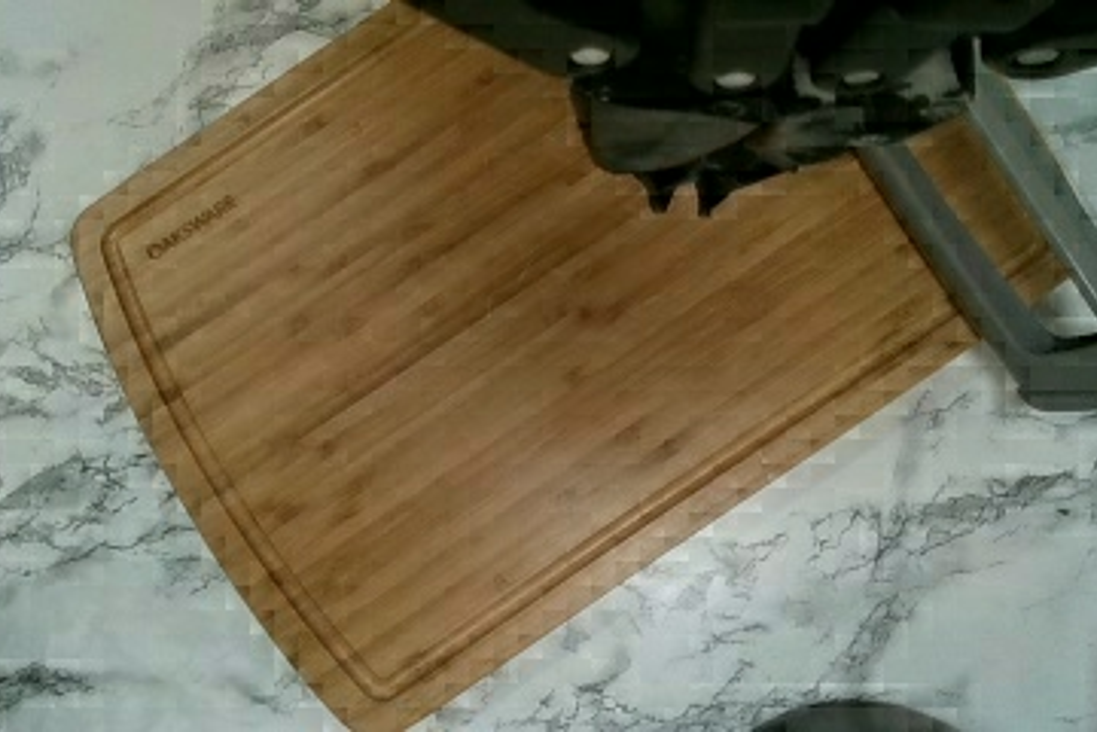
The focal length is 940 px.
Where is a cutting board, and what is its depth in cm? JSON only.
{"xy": [476, 373], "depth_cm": 43.4}
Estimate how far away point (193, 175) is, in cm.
45.7
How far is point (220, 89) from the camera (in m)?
0.465
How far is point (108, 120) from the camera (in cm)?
47.0
